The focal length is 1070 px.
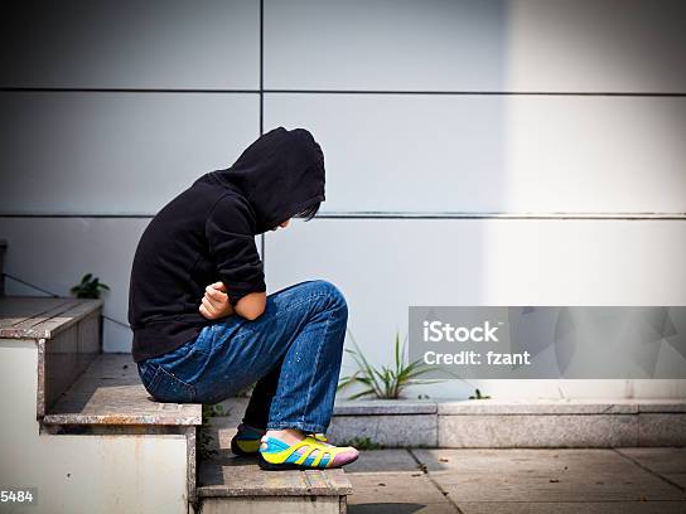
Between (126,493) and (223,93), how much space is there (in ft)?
9.32

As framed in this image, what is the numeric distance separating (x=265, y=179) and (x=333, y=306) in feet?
1.80

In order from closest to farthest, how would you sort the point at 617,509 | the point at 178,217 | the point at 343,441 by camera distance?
the point at 178,217, the point at 617,509, the point at 343,441

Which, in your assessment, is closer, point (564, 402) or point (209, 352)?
point (209, 352)

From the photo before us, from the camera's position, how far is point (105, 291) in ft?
19.7

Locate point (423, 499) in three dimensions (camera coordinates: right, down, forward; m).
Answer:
(0.36, 1.08, 4.77)

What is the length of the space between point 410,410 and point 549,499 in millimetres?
1229

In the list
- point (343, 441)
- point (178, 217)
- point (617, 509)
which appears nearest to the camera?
point (178, 217)

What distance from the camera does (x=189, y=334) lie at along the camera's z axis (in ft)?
12.7

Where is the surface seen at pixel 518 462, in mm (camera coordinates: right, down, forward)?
(907, 1063, 5531)

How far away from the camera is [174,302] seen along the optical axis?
12.8 ft

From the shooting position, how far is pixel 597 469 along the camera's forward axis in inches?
213

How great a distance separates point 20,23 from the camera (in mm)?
5990

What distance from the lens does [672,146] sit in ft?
20.6

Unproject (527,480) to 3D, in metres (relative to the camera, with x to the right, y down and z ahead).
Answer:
(0.88, 1.07, 5.14)

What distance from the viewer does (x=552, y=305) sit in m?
6.21

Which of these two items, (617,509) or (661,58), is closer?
(617,509)

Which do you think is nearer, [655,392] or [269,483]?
[269,483]

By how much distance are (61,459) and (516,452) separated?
108 inches

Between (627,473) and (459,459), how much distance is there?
0.85 m

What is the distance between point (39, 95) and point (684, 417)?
4.03m

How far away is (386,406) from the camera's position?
583cm

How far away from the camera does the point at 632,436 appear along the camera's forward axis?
598cm
